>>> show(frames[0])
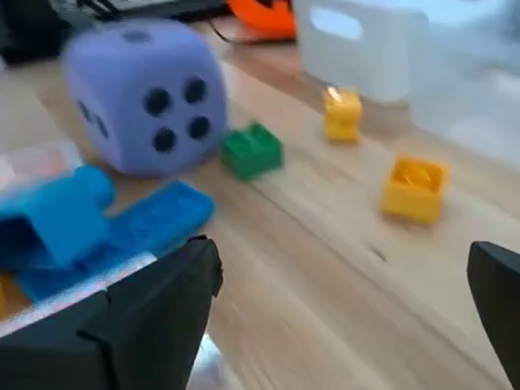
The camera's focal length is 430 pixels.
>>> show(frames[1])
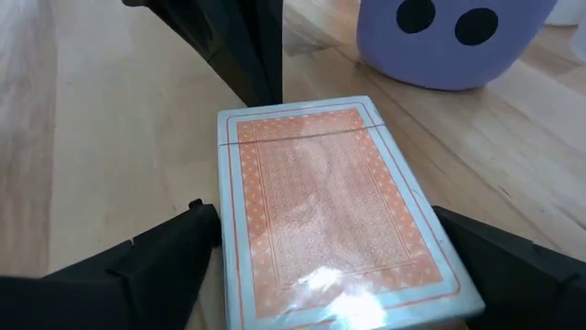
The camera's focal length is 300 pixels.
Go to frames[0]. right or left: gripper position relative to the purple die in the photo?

right

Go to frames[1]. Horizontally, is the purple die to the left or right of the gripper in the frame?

right

